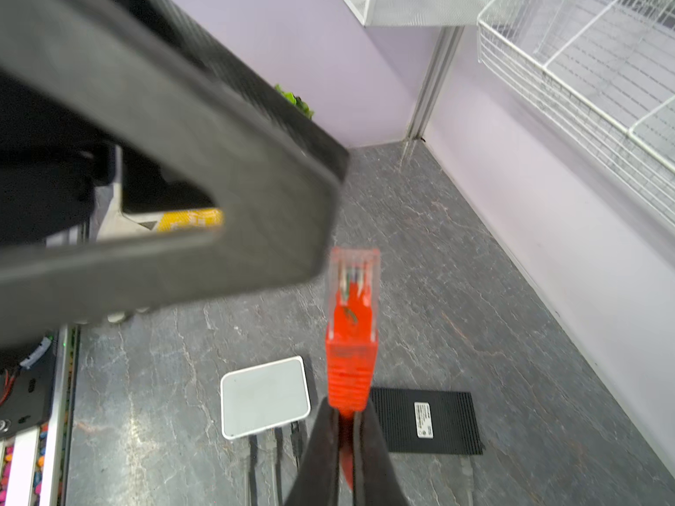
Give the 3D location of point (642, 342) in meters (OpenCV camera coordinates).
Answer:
(0.444, 0.121, 0.423)

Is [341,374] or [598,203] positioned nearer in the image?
[341,374]

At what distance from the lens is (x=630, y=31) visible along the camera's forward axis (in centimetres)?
34.7

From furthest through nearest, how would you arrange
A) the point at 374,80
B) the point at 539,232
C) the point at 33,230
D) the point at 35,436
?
the point at 374,80 > the point at 539,232 > the point at 35,436 > the point at 33,230

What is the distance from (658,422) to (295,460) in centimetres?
51.7

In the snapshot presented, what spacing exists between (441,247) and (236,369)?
40.2cm

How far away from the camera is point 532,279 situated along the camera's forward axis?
0.549m

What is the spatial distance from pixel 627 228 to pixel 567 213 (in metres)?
0.081

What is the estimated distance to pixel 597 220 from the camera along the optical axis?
44.5cm

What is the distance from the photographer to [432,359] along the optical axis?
0.443 meters

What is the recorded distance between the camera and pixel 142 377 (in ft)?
1.265

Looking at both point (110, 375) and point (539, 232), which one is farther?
point (539, 232)

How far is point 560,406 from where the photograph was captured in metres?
0.429

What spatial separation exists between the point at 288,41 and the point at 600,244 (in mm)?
595

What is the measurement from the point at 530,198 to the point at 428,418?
40.8 centimetres

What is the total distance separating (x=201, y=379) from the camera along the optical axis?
392mm

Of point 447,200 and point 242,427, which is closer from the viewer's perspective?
point 242,427

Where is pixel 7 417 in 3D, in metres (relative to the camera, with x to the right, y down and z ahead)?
(-0.371, 0.172, 0.342)

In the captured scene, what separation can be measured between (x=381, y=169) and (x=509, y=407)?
47.3 centimetres

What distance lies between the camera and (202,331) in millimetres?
424

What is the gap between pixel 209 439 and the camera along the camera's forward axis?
35.9cm

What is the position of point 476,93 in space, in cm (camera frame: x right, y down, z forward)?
(28.4, -30.6, 59.0)

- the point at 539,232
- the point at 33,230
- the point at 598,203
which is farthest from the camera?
the point at 539,232
